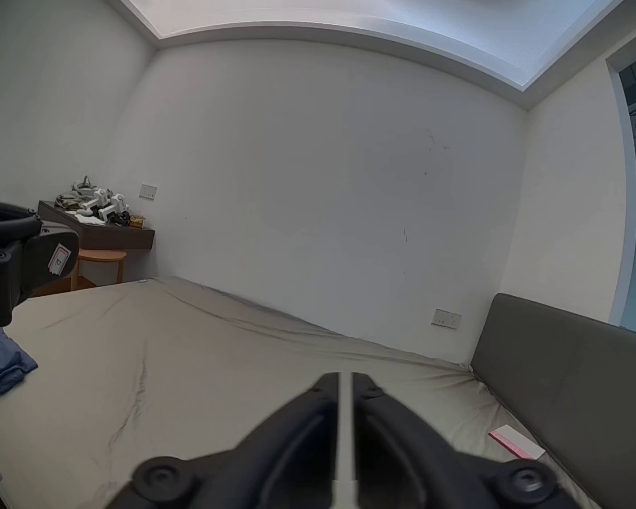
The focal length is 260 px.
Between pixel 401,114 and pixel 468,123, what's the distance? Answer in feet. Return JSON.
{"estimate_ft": 1.5}

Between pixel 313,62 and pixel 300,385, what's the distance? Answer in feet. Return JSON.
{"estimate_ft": 6.1}

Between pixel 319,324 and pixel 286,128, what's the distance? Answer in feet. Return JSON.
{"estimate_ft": 3.9}

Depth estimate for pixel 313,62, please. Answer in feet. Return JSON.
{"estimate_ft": 4.7}

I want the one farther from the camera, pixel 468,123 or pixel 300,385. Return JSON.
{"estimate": "pixel 468,123"}

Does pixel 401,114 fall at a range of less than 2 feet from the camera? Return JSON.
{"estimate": false}

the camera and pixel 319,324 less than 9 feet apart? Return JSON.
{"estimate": true}

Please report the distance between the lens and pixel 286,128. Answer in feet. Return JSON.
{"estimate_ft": 4.8}

